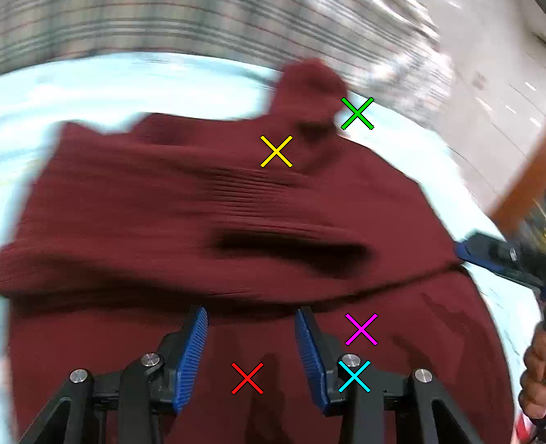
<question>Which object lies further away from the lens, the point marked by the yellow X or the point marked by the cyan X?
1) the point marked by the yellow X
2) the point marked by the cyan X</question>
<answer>1)</answer>
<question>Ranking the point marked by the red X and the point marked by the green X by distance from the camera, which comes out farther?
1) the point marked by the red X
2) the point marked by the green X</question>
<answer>2)</answer>
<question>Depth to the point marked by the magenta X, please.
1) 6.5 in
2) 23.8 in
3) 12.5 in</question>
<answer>1)</answer>
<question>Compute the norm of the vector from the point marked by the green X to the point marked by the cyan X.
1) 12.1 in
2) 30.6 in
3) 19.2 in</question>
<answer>3)</answer>
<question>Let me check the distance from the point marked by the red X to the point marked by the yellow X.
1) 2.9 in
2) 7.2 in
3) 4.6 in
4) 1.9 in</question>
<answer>2)</answer>
